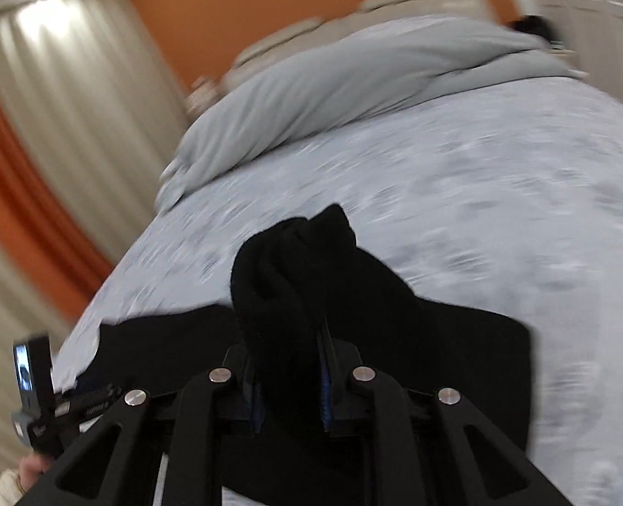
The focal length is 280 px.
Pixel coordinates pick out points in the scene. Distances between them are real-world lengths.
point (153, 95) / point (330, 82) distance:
68.0 inches
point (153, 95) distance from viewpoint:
64.7 inches
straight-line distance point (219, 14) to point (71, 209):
64.5 inches
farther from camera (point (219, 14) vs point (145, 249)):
Point (219, 14)
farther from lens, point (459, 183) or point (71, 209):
Point (71, 209)
